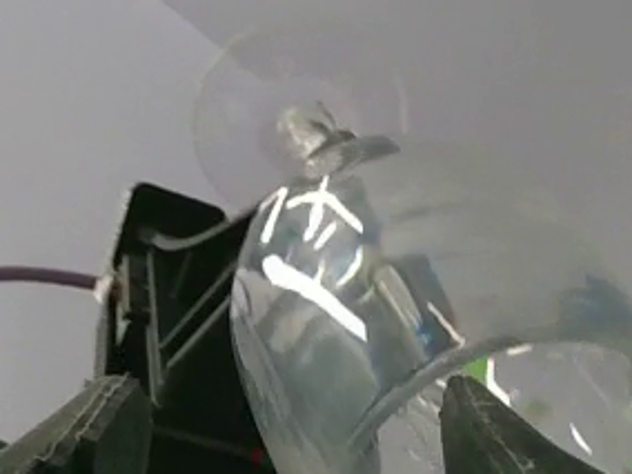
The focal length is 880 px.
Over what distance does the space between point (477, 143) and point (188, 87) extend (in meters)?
0.329

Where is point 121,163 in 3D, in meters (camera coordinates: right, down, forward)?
(-0.206, -0.077, 0.932)

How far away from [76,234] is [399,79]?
363 mm

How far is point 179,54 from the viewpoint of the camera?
999 mm

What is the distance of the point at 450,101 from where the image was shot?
0.875 meters

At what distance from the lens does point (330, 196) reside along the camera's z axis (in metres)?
0.199

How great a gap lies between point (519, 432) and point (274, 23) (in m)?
0.857

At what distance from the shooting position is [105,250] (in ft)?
2.930

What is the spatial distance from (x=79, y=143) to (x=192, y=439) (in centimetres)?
74.8

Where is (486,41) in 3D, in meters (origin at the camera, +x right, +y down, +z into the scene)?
(0.153, -0.175, 0.791)

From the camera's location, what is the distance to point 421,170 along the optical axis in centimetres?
19.6

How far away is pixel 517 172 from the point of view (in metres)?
0.903

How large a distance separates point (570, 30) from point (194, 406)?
0.606m

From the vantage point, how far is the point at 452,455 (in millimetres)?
132

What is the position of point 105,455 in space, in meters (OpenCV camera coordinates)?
(-0.029, 0.030, 0.118)

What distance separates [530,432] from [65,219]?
83.2 centimetres

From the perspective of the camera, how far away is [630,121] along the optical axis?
77.1 centimetres

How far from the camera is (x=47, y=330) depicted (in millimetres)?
845
